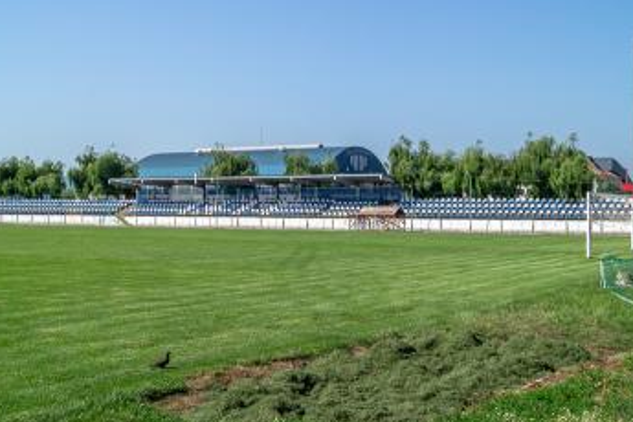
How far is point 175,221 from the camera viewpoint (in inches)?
3025

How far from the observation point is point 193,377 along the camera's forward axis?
10838mm

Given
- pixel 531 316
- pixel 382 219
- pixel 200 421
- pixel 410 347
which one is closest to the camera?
pixel 200 421

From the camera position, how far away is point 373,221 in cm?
6495

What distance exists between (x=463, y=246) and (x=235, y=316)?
25086mm

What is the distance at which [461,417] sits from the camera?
28.7 feet

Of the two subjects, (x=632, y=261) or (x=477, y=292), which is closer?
(x=477, y=292)

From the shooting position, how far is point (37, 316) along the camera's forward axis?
16.2 meters

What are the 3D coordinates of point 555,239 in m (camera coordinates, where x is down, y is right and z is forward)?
(1.47, 12.35, 47.16)

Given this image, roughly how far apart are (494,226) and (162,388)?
50.5 metres

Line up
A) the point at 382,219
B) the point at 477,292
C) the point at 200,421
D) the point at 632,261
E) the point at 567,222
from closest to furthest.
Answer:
the point at 200,421, the point at 477,292, the point at 632,261, the point at 567,222, the point at 382,219

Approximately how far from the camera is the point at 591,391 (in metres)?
9.99

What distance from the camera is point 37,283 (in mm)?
22293

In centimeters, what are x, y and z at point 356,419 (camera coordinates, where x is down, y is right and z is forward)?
(197, 38, 876)

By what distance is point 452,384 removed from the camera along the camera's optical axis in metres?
10.1

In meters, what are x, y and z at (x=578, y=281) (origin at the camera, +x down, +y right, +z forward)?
(1.72, 6.40, 22.29)

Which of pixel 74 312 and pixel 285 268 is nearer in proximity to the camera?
pixel 74 312

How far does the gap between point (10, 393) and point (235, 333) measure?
4727 mm

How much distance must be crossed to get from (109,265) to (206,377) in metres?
18.1

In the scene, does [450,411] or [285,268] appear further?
[285,268]

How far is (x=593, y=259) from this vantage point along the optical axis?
31.0 meters

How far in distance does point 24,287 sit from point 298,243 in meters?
22.5

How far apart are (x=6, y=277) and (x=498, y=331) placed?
580 inches
